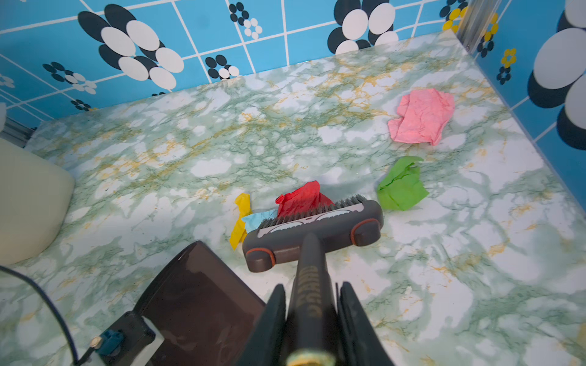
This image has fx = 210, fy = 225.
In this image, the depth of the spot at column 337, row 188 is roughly 0.342 m.
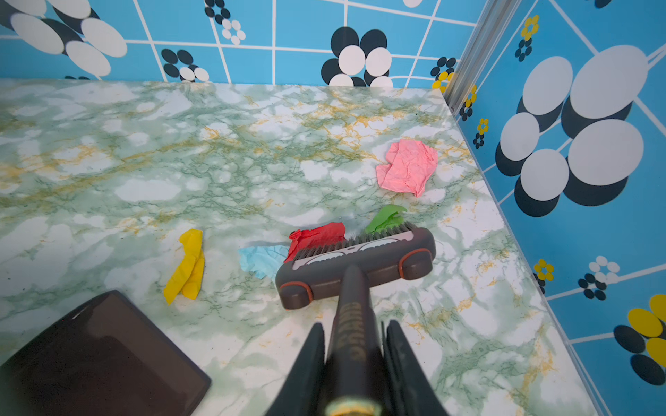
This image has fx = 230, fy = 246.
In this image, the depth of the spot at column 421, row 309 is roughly 0.302 m.
